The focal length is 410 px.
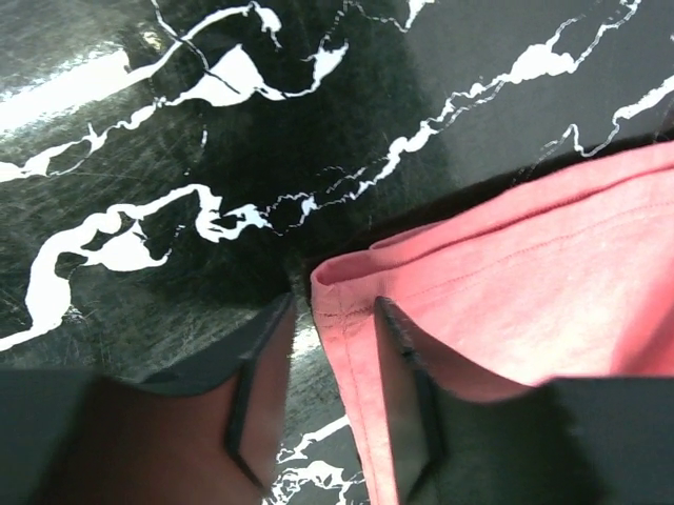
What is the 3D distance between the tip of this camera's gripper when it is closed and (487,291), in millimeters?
67

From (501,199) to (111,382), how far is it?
0.145 meters

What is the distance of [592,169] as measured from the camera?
16.3 centimetres

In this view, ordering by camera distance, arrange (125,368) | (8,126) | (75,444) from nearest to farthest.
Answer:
(75,444)
(8,126)
(125,368)

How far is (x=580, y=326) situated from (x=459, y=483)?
173mm

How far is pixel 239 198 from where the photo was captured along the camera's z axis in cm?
13.2

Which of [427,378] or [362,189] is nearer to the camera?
[427,378]

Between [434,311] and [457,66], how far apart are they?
9.0 cm

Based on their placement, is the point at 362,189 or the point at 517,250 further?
the point at 517,250

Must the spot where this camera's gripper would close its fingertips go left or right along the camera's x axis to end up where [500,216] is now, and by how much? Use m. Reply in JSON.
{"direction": "right", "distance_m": 0.064}

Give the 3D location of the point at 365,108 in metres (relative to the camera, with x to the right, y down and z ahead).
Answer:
(0.009, -0.048, 0.134)

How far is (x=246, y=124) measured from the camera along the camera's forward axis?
4.91 inches

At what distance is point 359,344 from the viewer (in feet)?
0.521

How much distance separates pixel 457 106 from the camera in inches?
5.64

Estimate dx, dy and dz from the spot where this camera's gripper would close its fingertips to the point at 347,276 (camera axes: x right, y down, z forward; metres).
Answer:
(0.005, -0.012, -0.004)

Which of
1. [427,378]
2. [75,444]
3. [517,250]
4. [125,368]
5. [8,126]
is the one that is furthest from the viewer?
[517,250]

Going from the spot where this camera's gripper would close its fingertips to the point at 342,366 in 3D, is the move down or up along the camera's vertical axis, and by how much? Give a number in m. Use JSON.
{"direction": "down", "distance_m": 0.024}

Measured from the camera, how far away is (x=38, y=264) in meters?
0.121

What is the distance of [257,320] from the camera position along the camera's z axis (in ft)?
0.384

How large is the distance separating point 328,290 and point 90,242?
0.248ft

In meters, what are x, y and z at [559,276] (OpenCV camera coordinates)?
(0.098, 0.009, 0.181)

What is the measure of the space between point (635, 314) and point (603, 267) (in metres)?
0.042

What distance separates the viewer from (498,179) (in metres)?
0.160

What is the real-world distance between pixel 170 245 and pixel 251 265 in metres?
0.027

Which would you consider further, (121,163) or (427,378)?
(121,163)

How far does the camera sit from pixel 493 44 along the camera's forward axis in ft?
0.455

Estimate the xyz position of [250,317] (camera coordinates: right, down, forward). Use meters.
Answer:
(-0.032, 0.022, 0.149)
